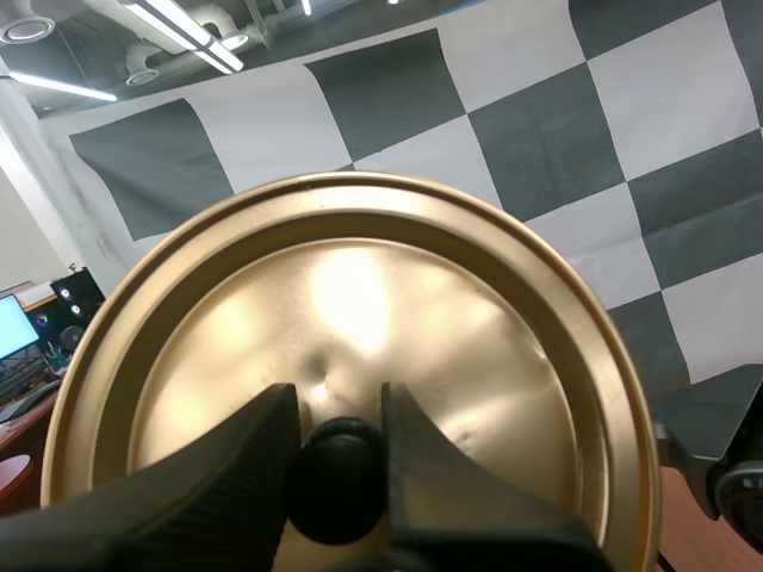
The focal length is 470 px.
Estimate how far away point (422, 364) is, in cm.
15.1
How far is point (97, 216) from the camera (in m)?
0.58
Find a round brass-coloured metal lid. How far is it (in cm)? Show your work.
Position in the image: (335, 285)
Edges: (92, 324), (639, 388)
Apparent size = √((639 - 92)² + (388 - 324)²) = 551 px
Real size ≈ 17.0 cm
Distance = focal length · real size / apparent size = 470 · 17.0 / 551 = 14.5 cm
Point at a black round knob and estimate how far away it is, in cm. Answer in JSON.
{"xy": [337, 476], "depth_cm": 11.4}
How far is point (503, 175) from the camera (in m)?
0.61
